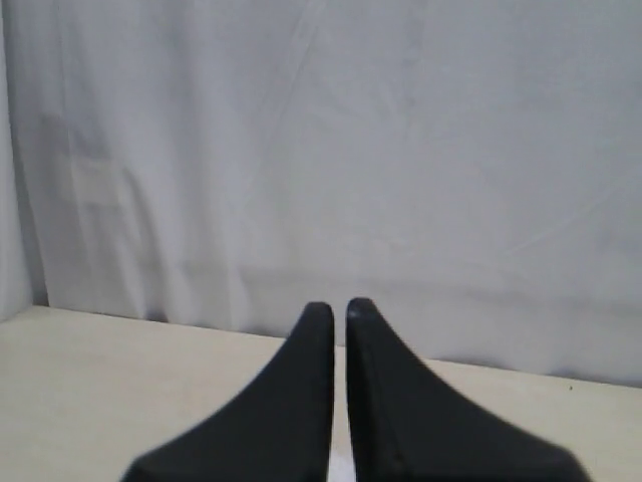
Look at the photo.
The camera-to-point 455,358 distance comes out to seventy-seven centimetres.
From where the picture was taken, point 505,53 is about sixty centimetres away.
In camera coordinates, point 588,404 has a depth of sixty-seven centimetres.
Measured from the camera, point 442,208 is sixty-nine centimetres away.
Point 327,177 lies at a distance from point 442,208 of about seventeen centimetres.
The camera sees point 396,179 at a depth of sixty-nine centimetres.
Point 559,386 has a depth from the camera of seventy-one centimetres.
